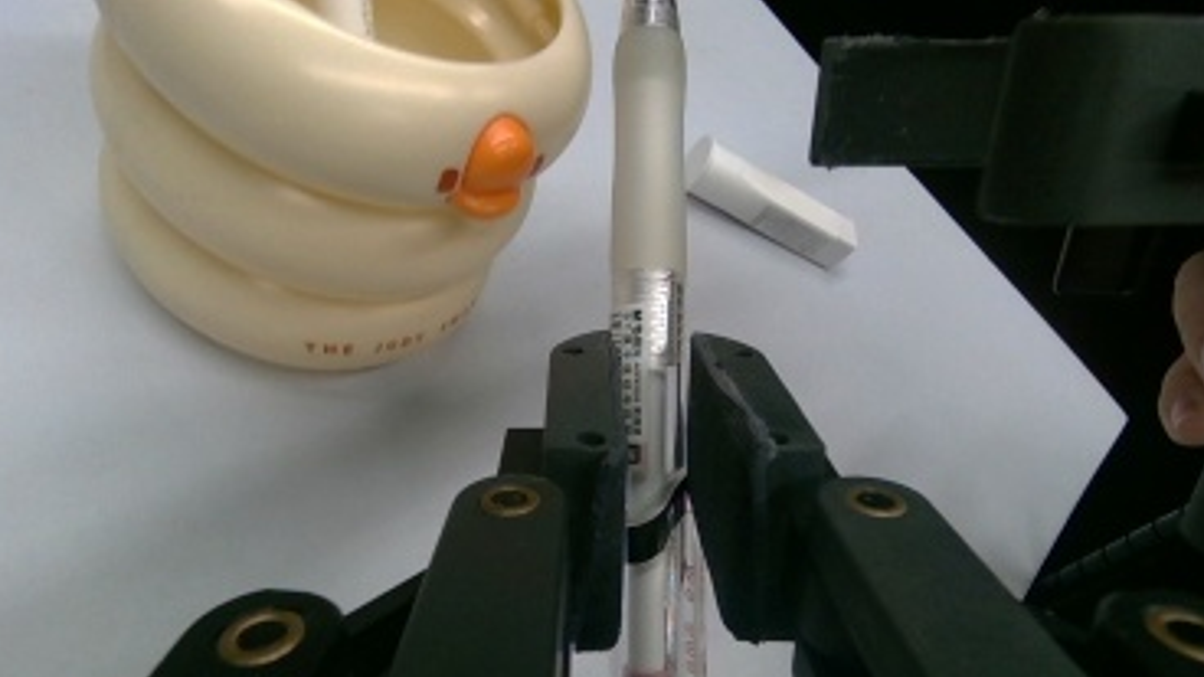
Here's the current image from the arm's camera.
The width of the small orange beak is 1.3 cm.
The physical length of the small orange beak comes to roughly 2.0 cm.
